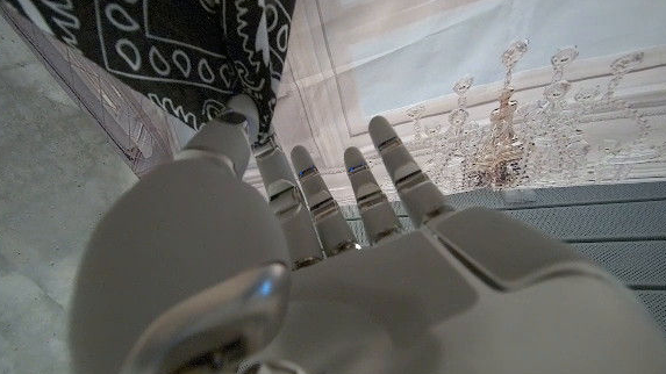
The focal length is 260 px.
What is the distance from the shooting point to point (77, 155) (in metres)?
0.56

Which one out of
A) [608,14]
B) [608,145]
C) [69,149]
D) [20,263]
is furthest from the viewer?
[69,149]

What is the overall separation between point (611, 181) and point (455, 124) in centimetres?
23.9

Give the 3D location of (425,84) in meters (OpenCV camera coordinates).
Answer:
(0.111, -0.114, 0.322)

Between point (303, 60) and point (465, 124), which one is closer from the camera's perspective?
point (303, 60)

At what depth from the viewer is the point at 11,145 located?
1.478 ft

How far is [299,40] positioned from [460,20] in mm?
173

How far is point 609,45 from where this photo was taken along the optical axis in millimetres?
289

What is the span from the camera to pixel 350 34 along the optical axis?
29.1cm

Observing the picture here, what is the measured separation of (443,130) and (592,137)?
18.2 centimetres

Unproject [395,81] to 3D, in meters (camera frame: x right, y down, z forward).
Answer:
(0.075, -0.118, 0.321)

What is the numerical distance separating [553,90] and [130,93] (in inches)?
26.03

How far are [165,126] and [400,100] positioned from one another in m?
0.44

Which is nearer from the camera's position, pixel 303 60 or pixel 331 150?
pixel 303 60

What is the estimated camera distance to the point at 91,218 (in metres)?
0.58

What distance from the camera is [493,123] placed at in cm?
35.7

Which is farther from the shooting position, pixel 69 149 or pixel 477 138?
pixel 69 149

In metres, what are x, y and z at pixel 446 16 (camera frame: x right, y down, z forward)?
(0.115, -0.160, 0.274)

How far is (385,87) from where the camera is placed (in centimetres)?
32.6

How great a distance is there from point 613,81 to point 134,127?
0.74m

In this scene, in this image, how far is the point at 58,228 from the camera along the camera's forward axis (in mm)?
515

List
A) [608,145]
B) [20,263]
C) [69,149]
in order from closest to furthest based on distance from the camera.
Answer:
[608,145], [20,263], [69,149]

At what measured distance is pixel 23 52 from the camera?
47.5 centimetres
